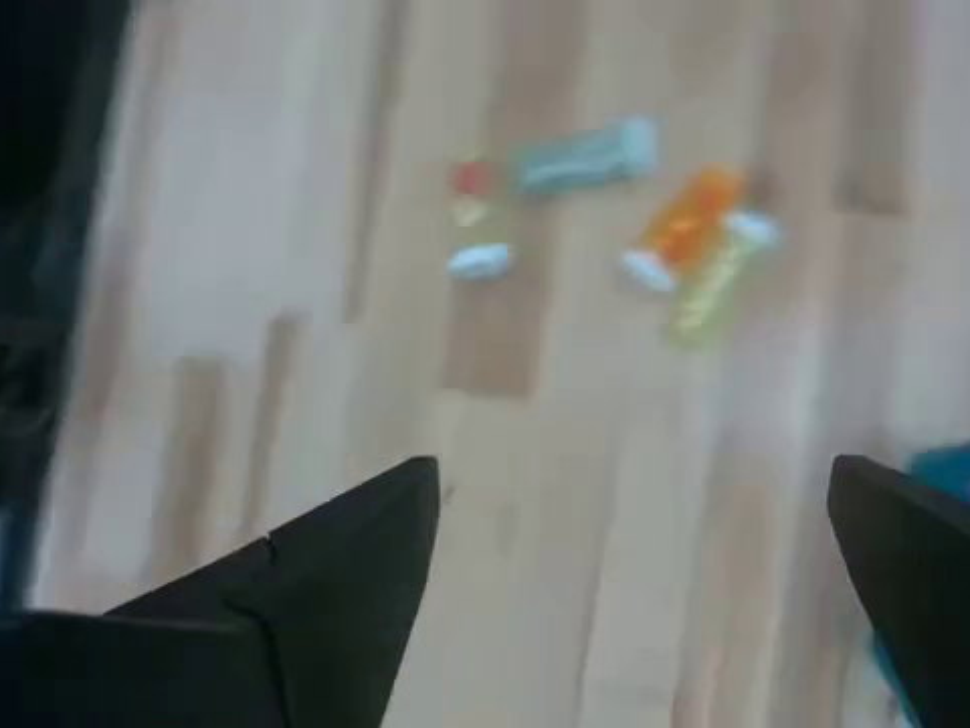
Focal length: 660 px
**Question:** how long is the orange bottle at (682, 235) actually, not in the image
I need it in inches. Reply in plain English.
**Answer:** It measures roughly 2.6 inches.

**Question:** What depth would a depth sensor at the camera report for the orange bottle at (682, 235)? I need it in inches. Reply in plain English.
**Answer:** Roughly 12.3 inches.

